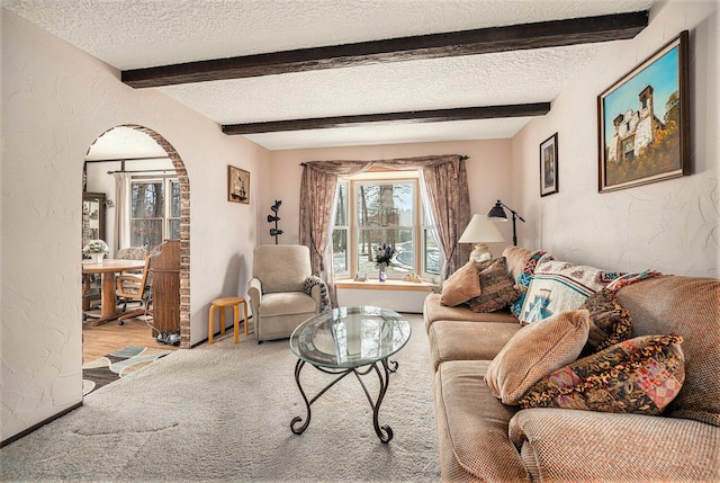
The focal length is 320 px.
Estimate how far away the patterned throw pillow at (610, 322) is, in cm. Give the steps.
Edges: (605, 288), (605, 348)
Actual span ≈ 23.0 cm
Apparent span = 348 - 288 = 60 px
Distance = focal length * actual span / apparent span = 320 * 23.0 / 60 = 122.7 cm
